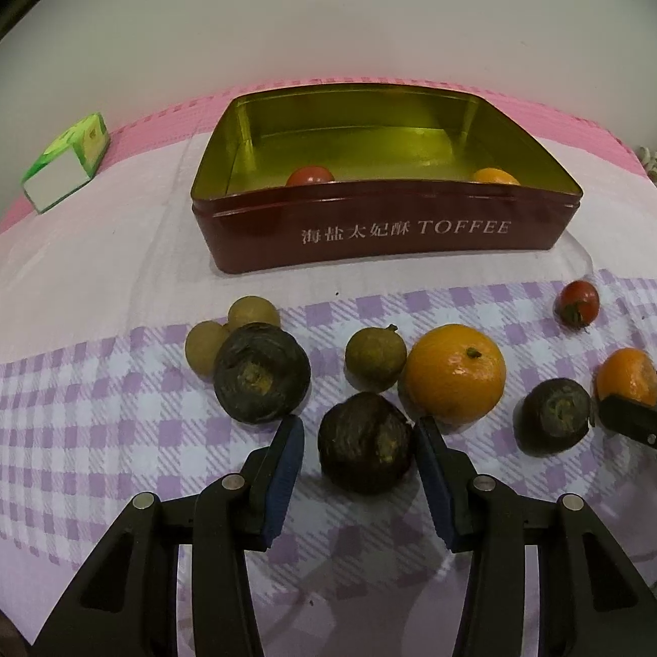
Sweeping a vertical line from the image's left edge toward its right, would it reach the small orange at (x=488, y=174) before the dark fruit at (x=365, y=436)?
no
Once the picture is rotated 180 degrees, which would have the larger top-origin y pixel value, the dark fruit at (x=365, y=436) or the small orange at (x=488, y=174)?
the small orange
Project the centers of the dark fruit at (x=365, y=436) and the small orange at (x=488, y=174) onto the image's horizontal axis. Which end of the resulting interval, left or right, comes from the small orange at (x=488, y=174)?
right
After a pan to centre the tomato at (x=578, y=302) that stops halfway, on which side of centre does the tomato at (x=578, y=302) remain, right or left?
right
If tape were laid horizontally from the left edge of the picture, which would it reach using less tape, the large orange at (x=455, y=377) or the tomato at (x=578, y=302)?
the large orange
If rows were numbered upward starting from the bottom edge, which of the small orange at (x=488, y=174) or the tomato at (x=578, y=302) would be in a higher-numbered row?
the small orange
